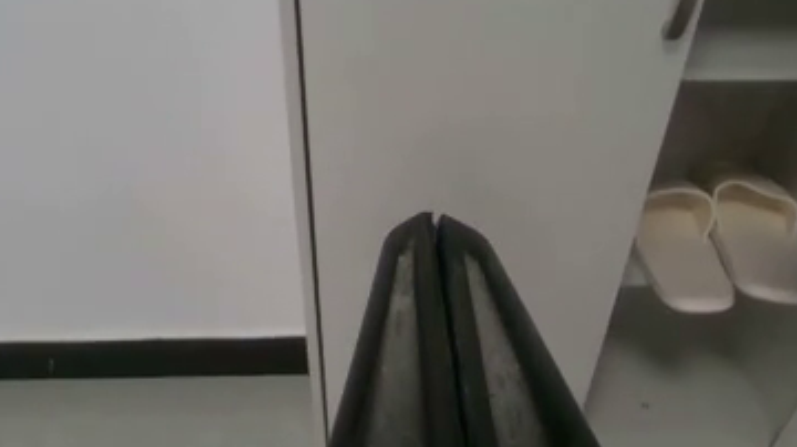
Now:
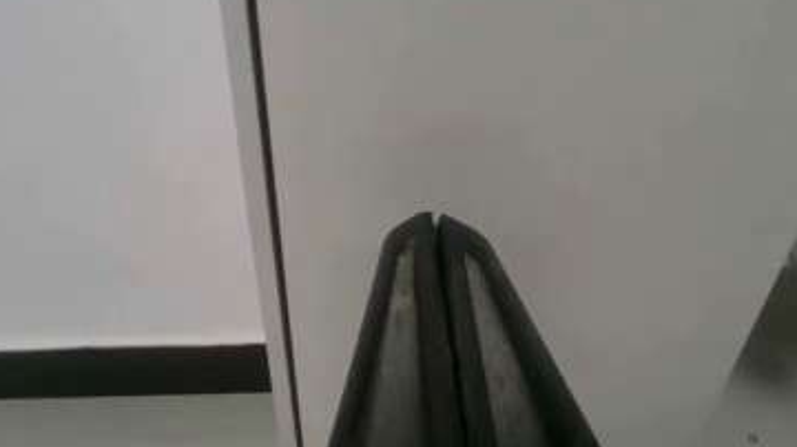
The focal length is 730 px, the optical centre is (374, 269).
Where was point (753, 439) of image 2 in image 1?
[646, 404]
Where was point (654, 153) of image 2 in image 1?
[535, 227]
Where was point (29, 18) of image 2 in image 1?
[139, 109]
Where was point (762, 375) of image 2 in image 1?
[658, 359]
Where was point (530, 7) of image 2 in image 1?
[460, 159]
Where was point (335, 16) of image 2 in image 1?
[360, 165]
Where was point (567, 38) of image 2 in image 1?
[481, 172]
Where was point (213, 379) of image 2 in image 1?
[253, 363]
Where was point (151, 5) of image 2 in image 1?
[224, 100]
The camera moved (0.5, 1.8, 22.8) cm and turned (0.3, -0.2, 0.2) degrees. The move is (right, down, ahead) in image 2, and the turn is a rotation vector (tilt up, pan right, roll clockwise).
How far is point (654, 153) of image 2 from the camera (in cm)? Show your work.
Match in image 1: (535, 227)
Lens distortion: small
With the camera's turn undone = (535, 227) rotated by (-0.3, 0.2, -0.2) degrees = (537, 230)
Parallax in x = 537 - 654 = -117 px
Pixels from centre = 537 - 374 = 163 px
Depth = (focal length × move right - pixels from centre × move ahead) / parallax = (730 × 0.5 - 163 × 22.8) / (-117) = (365 - 3716.4) / (-117) = -3351.4 / (-117) = 28.6 cm
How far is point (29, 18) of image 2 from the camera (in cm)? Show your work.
Match in image 1: (139, 109)
Lens distortion: small
With the camera's turn undone = (139, 109) rotated by (-0.3, 0.2, -0.2) degrees = (142, 114)
Parallax in x = 142 - 29 = 113 px
Pixels from centre = 142 - 374 = -232 px
Depth = (focal length × move right - pixels from centre × move ahead) / parallax = (730 × 0.5 - (-232) × 22.8) / 113 = (365 - (-5289.6)) / 113 = 5654.6 / 113 = 50.0 cm
